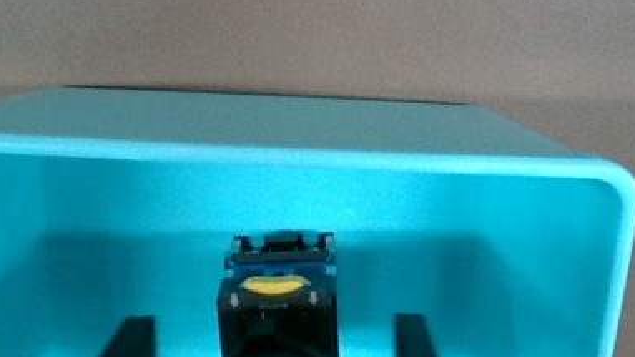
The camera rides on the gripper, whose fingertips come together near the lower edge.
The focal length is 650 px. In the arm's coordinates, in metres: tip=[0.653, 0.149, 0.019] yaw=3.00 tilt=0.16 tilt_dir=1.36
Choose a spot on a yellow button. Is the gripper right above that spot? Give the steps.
Yellow button: at (265, 286)
Spot straight below the gripper: (282, 284)
Offset right in the picture: about -0.001 m
Offset up in the picture: about 0.021 m
Picture right, in the arm's axes = (cos(yaw), sin(yaw)) = (cos(3.00), sin(3.00)) = (-0.990, 0.141)
Picture up, in the arm's axes = (-sin(yaw), cos(yaw)) = (-0.141, -0.990)
Move = offset right * picture right + offset up * picture up = -0.001 * (-0.990, 0.141) + 0.021 * (-0.141, -0.990) = (-0.002, -0.021) m
New position = tip + move = (0.653, 0.149) + (-0.002, -0.021) = (0.651, 0.128) m
Length of the move = sqrt((-0.002)^2 + (-0.021)^2) = 0.021 m
Lined up (within 0.02 m)? 0.021 >= 0.02, so no
